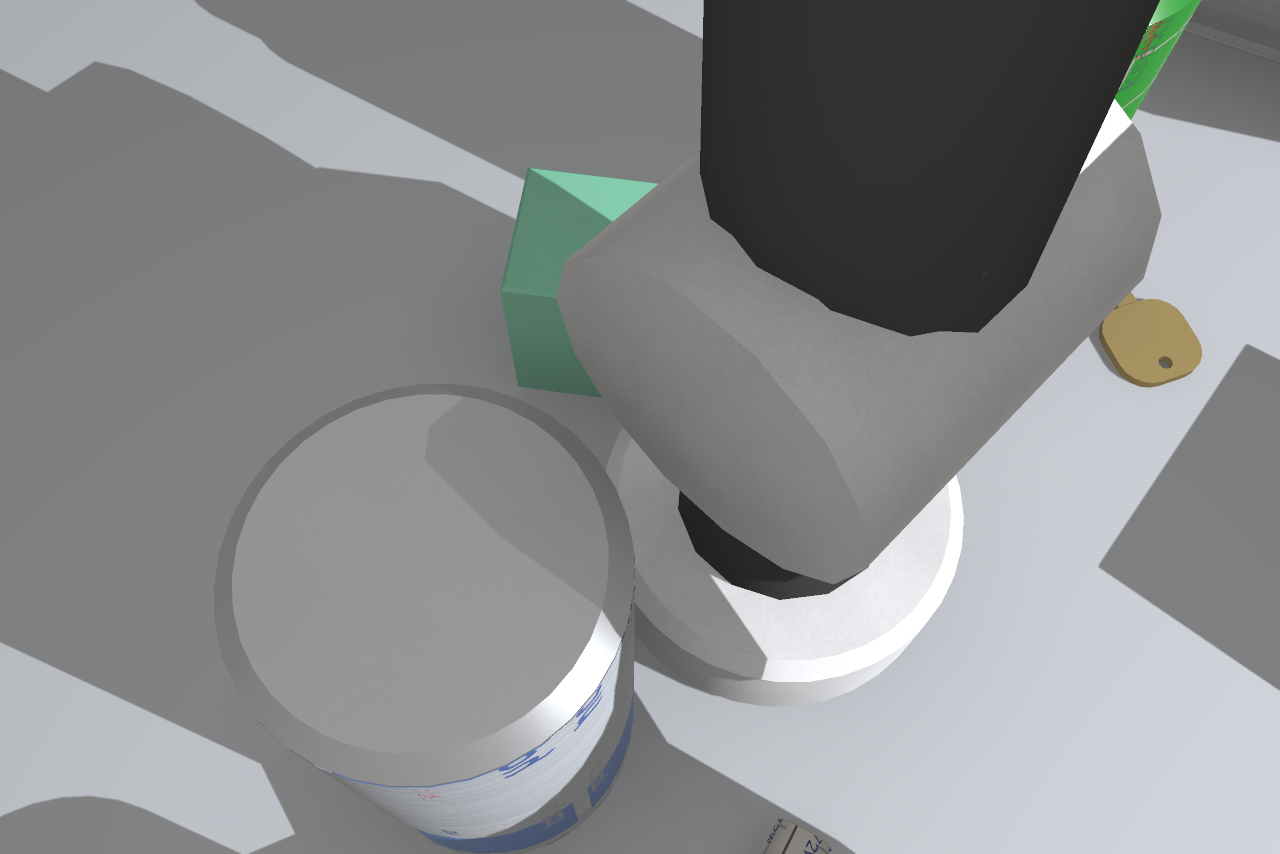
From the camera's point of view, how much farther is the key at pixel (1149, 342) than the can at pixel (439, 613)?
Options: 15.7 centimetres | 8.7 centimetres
15.7 centimetres
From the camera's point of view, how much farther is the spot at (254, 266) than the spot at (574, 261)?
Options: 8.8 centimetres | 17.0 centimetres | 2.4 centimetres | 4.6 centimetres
17.0 centimetres
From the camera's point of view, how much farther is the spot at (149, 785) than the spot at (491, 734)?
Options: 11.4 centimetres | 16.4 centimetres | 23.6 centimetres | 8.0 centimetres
11.4 centimetres
